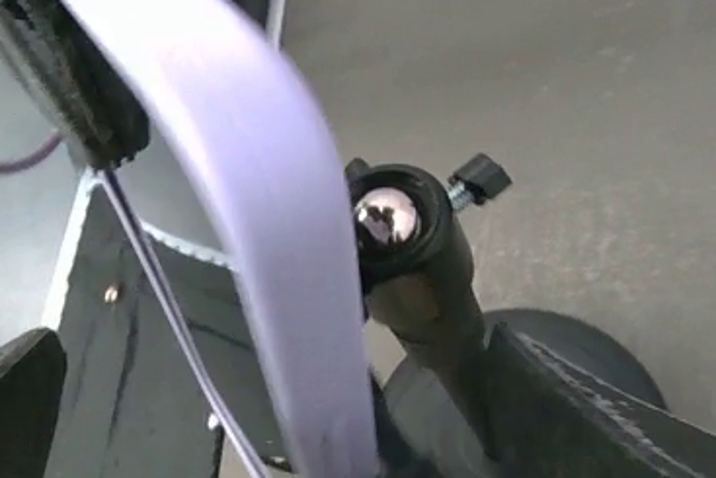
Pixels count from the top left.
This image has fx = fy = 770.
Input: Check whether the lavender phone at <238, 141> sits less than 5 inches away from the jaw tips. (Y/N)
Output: Y
